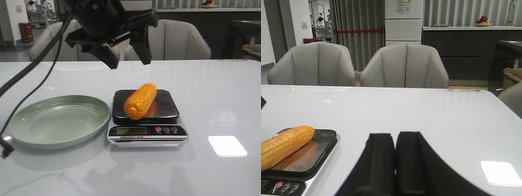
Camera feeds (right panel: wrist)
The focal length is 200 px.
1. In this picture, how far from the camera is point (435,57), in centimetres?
108.4cm.
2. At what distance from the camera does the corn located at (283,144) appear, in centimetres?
36.3cm.
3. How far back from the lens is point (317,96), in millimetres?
796mm.
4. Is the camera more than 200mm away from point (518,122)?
Yes.
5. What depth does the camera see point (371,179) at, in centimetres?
7.5cm.
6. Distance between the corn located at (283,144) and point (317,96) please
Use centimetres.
45.0cm.
